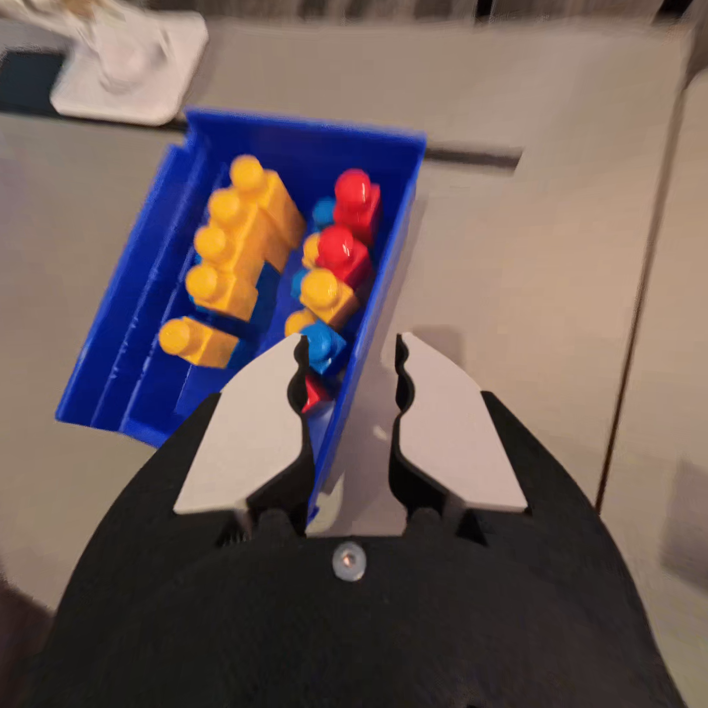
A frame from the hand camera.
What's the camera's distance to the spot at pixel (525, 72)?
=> 31.7 cm.
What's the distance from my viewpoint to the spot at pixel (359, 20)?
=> 127.4 cm.
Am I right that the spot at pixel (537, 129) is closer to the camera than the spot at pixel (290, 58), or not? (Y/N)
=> Y.
